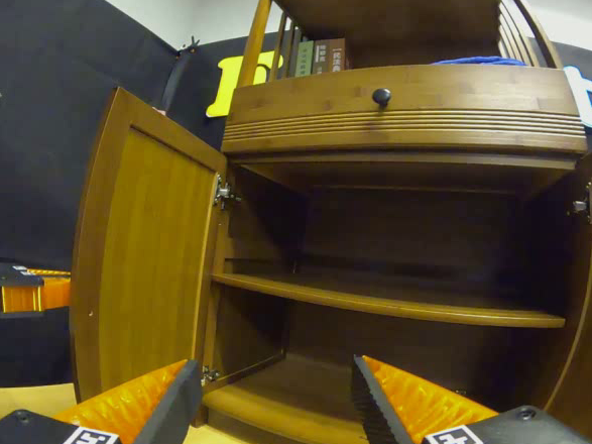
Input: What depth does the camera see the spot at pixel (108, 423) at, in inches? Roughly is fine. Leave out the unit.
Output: 3
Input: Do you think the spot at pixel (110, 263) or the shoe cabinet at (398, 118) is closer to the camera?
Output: spot at pixel (110, 263)
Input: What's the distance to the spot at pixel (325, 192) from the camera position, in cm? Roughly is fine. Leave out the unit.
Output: 79
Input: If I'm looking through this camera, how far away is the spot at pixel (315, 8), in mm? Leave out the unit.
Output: 692
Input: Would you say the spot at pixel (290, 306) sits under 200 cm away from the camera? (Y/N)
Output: Y
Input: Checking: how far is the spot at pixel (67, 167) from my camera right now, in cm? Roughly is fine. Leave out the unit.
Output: 77
